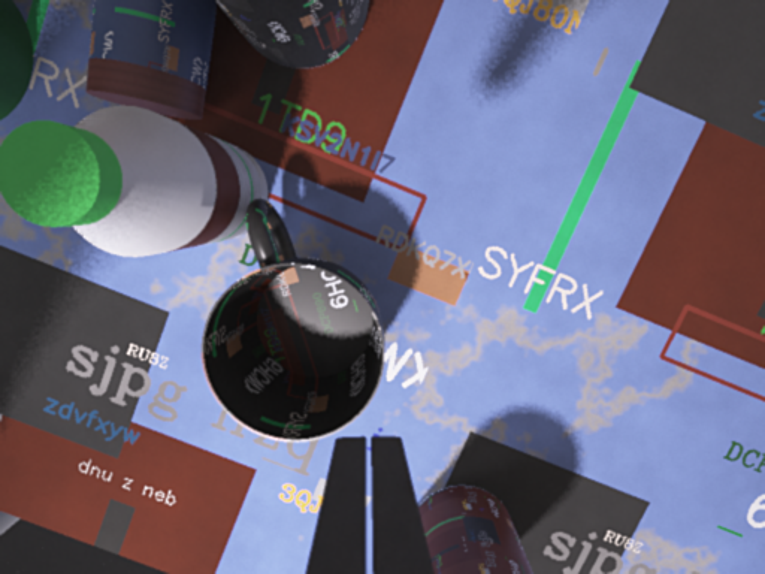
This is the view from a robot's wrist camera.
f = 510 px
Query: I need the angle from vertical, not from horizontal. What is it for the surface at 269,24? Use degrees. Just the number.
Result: 0
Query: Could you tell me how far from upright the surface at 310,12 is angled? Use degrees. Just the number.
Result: 0
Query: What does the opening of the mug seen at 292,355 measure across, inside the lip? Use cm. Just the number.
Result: 8.3
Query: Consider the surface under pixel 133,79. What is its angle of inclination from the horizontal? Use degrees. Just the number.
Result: 12
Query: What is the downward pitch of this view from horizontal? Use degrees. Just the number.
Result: 81
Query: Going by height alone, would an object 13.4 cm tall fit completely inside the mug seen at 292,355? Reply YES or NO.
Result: NO.
